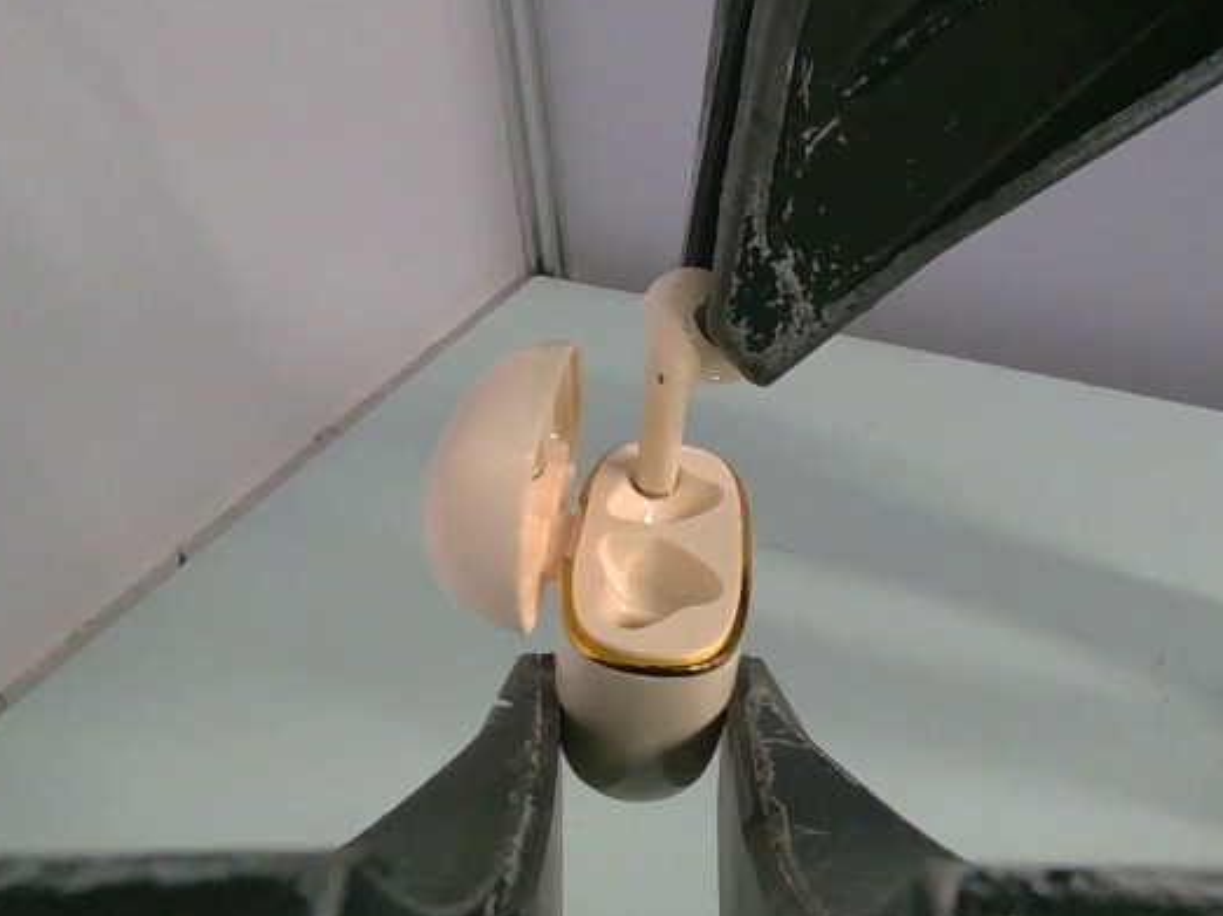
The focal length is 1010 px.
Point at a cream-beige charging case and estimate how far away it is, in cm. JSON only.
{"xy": [645, 551], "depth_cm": 12.4}
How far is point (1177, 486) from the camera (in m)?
0.609
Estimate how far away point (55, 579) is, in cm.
54.7
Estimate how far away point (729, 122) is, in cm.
12.7
